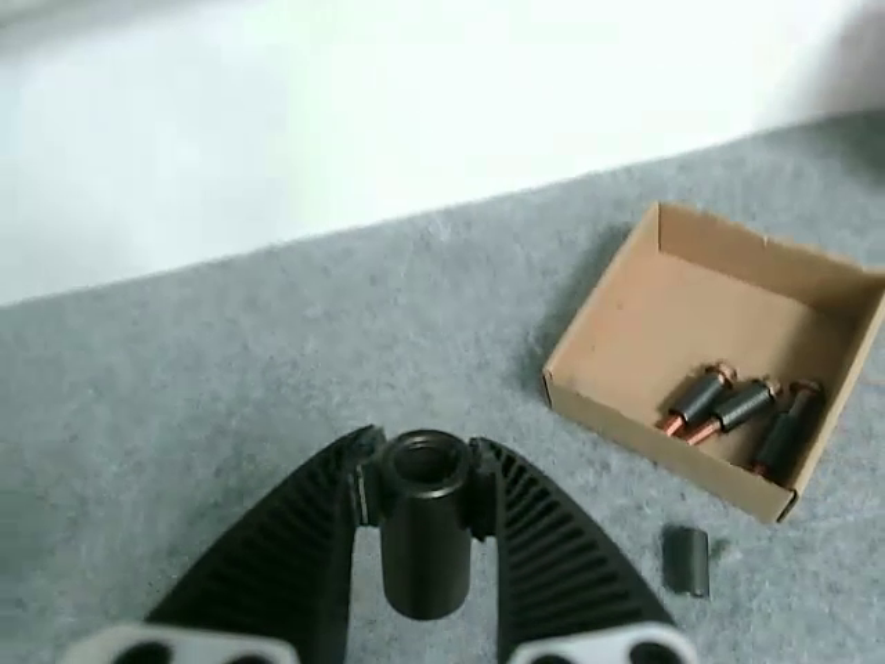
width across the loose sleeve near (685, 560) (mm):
25
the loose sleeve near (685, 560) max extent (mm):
35
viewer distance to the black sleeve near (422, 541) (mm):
113
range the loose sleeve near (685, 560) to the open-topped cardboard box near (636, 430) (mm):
74
